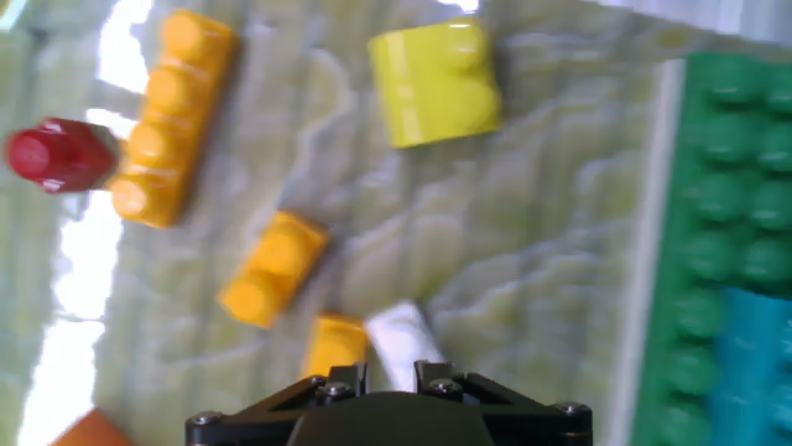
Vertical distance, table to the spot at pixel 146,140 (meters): 0.035
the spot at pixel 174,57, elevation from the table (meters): 0.031
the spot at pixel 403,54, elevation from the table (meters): 0.032
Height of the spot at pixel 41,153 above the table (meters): 0.047
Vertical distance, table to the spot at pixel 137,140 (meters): 0.033
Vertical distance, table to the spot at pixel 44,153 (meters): 0.047
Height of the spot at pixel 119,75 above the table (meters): 0.000
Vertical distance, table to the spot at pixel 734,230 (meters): 0.046
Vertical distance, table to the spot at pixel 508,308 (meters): 0.000
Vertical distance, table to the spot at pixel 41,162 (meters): 0.047
